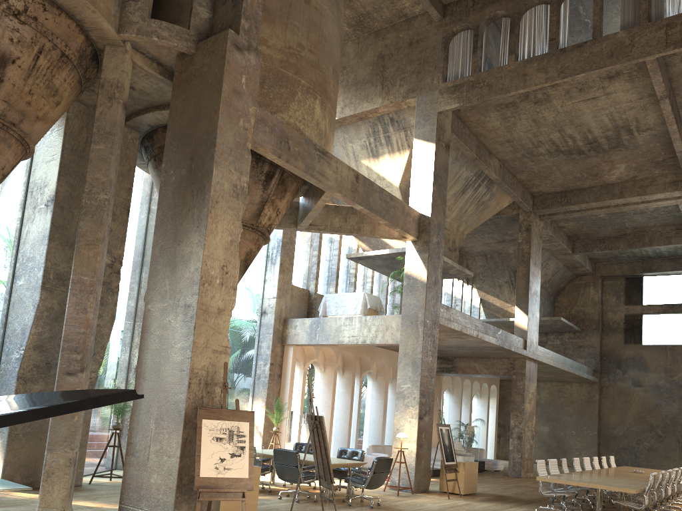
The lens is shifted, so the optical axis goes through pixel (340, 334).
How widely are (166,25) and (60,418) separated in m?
5.38

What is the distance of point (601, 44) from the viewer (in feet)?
38.5

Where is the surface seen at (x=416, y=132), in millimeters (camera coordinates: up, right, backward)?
(4867, 1815, -14055)

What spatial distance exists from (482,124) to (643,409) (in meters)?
16.2

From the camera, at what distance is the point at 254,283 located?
6052 cm

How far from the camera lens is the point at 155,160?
35.2 feet

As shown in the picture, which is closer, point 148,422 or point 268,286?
point 148,422

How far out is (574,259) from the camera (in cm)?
2485

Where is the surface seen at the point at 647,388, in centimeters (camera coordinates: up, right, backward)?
(-232, 1326, -2531)

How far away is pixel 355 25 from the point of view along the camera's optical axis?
15.2m

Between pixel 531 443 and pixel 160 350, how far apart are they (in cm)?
1497

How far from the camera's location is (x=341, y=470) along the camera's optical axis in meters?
11.4

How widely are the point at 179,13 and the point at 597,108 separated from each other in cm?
983

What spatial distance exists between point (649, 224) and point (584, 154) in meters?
6.82

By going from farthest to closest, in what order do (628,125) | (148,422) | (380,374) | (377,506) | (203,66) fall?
1. (380,374)
2. (628,125)
3. (377,506)
4. (203,66)
5. (148,422)

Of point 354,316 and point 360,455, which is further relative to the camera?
point 354,316

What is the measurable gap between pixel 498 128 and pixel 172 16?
8.89 metres

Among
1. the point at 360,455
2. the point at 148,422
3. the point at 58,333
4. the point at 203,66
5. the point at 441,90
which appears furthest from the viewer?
the point at 441,90

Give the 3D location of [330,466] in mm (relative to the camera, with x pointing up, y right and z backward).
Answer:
(-1848, -144, -8175)

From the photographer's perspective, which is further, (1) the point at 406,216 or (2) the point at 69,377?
(1) the point at 406,216

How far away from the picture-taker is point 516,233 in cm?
2212

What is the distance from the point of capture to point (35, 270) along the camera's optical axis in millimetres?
9356

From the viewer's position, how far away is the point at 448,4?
14072 millimetres
